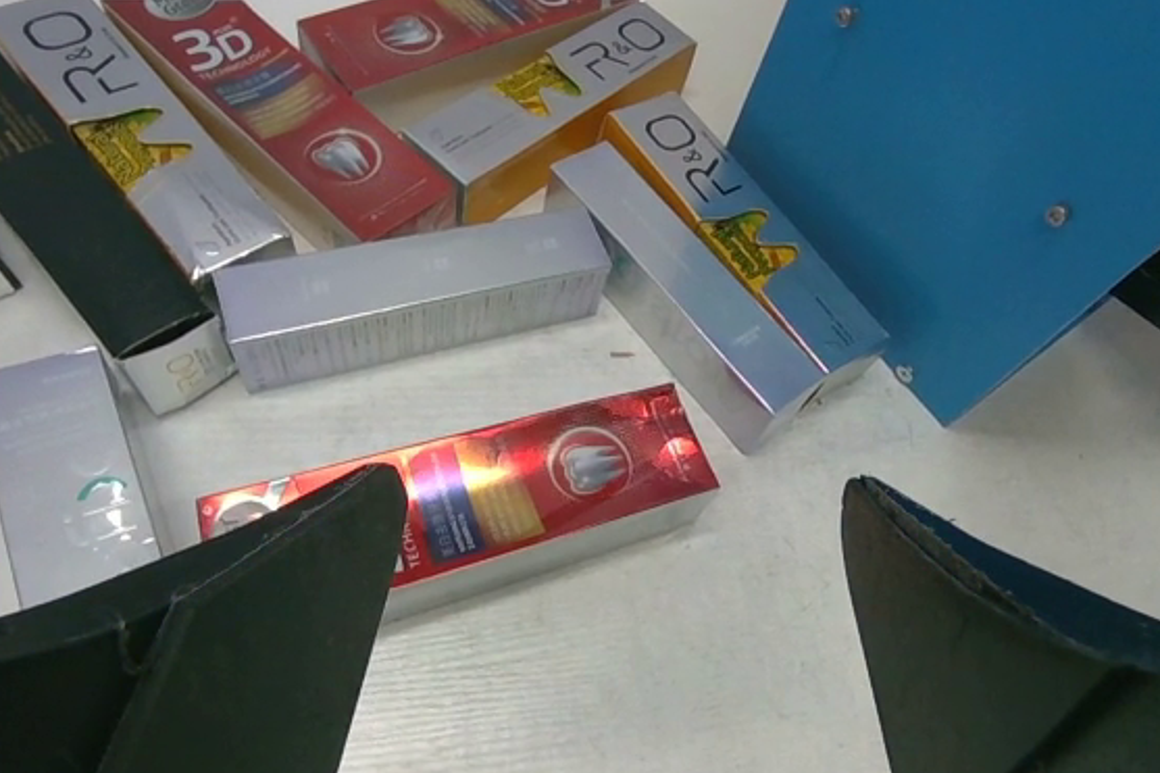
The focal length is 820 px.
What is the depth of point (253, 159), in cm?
38.6
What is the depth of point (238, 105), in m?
0.387
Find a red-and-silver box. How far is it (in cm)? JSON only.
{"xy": [413, 48], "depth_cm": 42.9}
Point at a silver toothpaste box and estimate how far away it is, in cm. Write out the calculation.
Position in the image: (307, 315)
Edges: (228, 333), (608, 257)
Size in pixels = √((608 - 228)² + (333 - 257)²) = 388 px
True size ≈ 16.5 cm
Distance = focal length · true size / size in pixels = 820 · 16.5 / 388 = 34.9 cm
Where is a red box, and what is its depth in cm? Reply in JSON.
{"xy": [367, 188], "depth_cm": 37.9}
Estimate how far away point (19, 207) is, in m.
0.327
